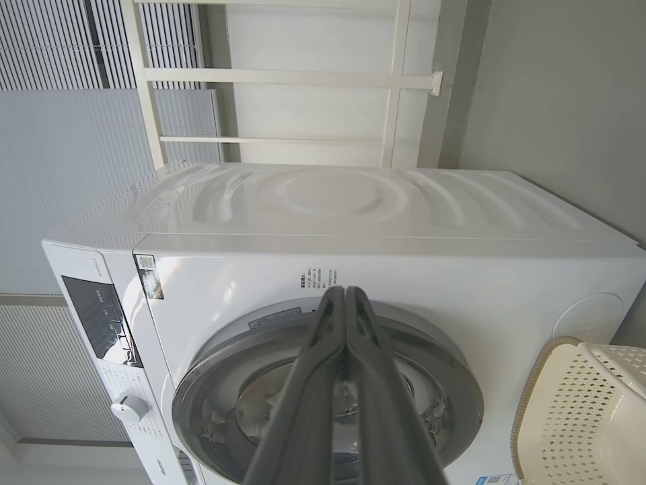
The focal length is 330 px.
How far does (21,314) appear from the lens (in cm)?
139.6

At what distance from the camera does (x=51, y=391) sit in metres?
1.572

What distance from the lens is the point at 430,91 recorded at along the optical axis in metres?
1.026

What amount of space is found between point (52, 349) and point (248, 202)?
155.5 cm

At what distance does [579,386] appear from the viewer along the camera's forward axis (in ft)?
1.441

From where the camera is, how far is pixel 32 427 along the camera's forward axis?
168.8 centimetres

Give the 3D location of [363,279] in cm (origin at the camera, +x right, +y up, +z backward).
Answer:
(5.0, -4.4, -39.5)

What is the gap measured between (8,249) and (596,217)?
6.232ft

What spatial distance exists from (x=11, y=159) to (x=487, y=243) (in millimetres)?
1548

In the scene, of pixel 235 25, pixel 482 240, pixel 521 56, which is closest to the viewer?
pixel 482 240

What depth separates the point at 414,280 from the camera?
15.51 inches

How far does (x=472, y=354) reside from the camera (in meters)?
0.448

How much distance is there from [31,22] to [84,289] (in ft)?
3.626

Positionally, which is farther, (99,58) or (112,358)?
(99,58)

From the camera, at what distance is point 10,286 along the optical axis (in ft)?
4.556

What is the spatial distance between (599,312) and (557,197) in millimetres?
235

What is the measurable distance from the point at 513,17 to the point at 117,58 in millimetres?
1140

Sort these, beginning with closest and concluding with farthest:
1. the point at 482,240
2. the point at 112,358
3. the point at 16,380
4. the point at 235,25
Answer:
the point at 482,240 < the point at 112,358 < the point at 235,25 < the point at 16,380

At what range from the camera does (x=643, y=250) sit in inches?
15.34

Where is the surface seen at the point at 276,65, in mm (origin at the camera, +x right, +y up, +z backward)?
(-146, 565, -1039)

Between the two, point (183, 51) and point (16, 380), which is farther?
point (16, 380)

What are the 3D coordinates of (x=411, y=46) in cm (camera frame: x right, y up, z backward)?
(29.3, 64.7, -105.3)

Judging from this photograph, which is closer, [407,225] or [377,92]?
[407,225]
